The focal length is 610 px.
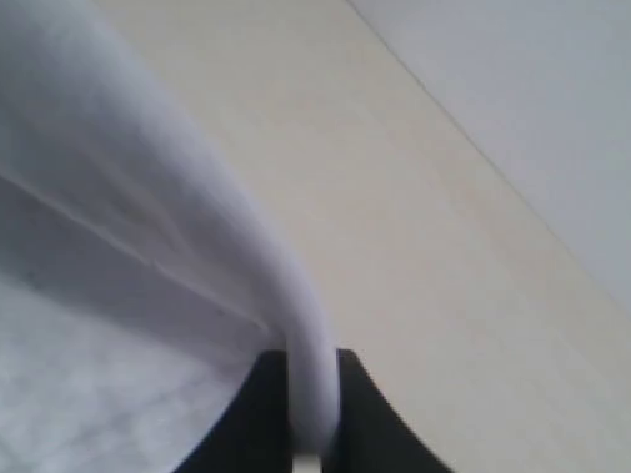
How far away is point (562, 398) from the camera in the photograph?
35.2 centimetres

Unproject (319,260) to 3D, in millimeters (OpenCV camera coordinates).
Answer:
(2, 12, 313)

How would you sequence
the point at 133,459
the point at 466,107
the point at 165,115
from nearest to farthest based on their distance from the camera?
the point at 133,459, the point at 165,115, the point at 466,107

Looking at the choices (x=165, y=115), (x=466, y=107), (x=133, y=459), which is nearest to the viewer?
(x=133, y=459)

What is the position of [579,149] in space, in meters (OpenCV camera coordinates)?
(0.140, -0.047, 0.332)

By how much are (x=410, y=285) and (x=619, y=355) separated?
15.0 cm

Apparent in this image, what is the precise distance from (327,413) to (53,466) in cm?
16.5

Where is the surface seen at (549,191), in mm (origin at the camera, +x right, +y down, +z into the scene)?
(137, -26, 365)

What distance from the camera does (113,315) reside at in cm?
25.3

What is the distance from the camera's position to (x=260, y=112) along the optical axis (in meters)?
0.331

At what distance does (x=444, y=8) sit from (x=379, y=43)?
6.1 centimetres

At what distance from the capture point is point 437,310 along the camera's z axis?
0.336 meters

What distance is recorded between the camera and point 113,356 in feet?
0.814

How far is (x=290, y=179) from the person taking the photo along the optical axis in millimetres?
324

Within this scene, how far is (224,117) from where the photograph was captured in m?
0.320

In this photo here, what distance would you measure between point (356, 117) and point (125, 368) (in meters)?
0.194

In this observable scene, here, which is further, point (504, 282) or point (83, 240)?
point (504, 282)

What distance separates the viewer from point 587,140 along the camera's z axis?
32.4 centimetres

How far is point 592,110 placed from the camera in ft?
1.022

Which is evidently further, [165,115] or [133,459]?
[165,115]

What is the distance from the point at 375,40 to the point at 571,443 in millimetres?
261

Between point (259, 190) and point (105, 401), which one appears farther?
point (259, 190)

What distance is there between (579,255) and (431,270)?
104 mm
